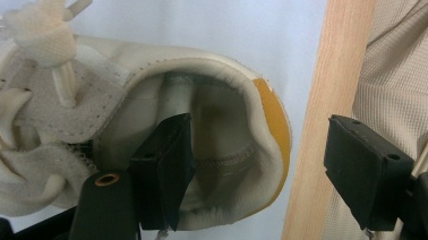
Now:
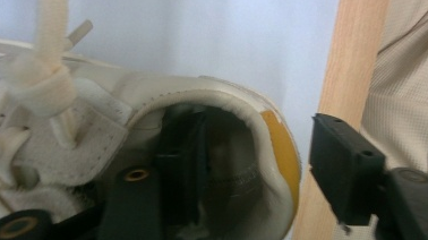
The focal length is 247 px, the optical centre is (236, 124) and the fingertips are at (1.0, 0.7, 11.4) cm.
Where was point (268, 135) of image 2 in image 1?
[259, 99]
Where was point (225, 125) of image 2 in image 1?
[219, 101]
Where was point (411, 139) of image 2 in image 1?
[401, 128]
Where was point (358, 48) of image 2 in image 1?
[349, 34]
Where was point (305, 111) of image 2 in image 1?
[299, 95]
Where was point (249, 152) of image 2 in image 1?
[243, 129]
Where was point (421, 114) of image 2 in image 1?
[410, 103]
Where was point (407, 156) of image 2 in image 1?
[397, 144]
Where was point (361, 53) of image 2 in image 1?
[352, 40]
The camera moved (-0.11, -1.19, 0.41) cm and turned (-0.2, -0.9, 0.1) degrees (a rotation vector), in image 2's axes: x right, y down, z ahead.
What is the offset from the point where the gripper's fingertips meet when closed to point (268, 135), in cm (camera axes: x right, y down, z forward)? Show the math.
Same point in image 1: (259, 99)
Lens distortion: small
With the camera's turn undone = (259, 99) rotated by (0.2, 0.9, -0.1) degrees = (263, 98)
Disparity in y = 98 − 135 = -37 px
Pixels from centre = 98 − 124 = -26 px
Depth = (focal length × move down − pixels from centre × move ahead) ÷ disparity = (247 × (-1.19) − (-26) × 0.41) ÷ (-37) = (-293.93 − (-10.66)) ÷ (-37) = -283.27 ÷ (-37) = 7.7 cm
Right of the camera = (x − centre x) × depth ÷ focal length = (268 − 236) × 7.7 ÷ 247 = 1.0 cm
Down from the camera = (y − centre y) × depth ÷ focal length = (135 − 124) × 7.7 ÷ 247 = 0.3 cm
From the fingertips = (right, down, depth) − fingertips = (1.0, 0.3, 7.7) − (1.0, 0.7, 11.4) = (0.0, -0.4, -3.7) cm
Between the fingers? maybe
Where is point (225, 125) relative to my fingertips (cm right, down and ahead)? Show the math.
Same point in image 1: (219, 101)
Lens distortion: small
With the camera's turn undone = (219, 101) rotated by (0.2, 0.9, -0.1) degrees = (223, 100)
Disparity in y = 100 − 125 = -25 px
Pixels from centre = 100 − 124 = -24 px
Depth = (focal length × move down − pixels from centre × move ahead) ÷ disparity = (247 × (-1.19) − (-24) × 0.41) ÷ (-25) = (-293.93 − (-9.84)) ÷ (-25) = -284.09 ÷ (-25) = 11.4 cm
Right of the camera = (x − centre x) × depth ÷ focal length = (225 − 236) × 11.4 ÷ 247 = -0.5 cm
Down from the camera = (y − centre y) × depth ÷ focal length = (125 − 124) × 11.4 ÷ 247 = 0.0 cm
From the fingertips = (right, down, depth) − fingertips = (-0.5, 0.0, 11.4) − (1.0, 0.7, 11.4) = (-1.5, -0.7, 0.0) cm
Between the fingers? yes
